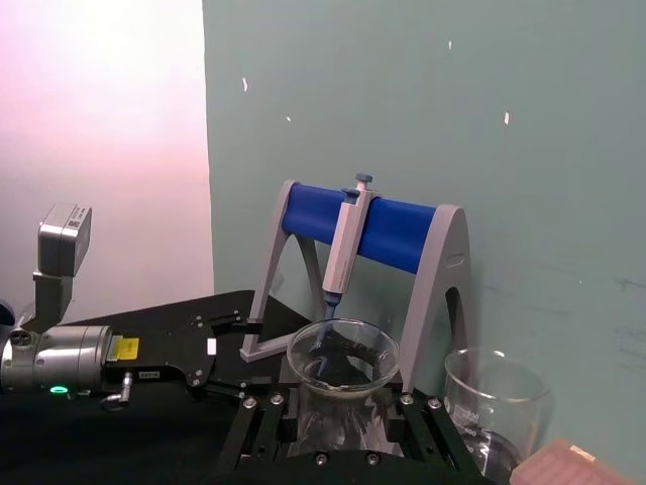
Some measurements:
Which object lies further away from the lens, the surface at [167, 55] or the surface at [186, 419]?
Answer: The surface at [167, 55].
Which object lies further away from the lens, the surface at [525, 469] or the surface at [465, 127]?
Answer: The surface at [465, 127].
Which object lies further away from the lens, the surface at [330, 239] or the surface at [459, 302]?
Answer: The surface at [330, 239].
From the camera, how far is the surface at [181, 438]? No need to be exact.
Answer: Approx. 0.44 metres.
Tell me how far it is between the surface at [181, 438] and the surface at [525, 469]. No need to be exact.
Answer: Approx. 0.35 metres.
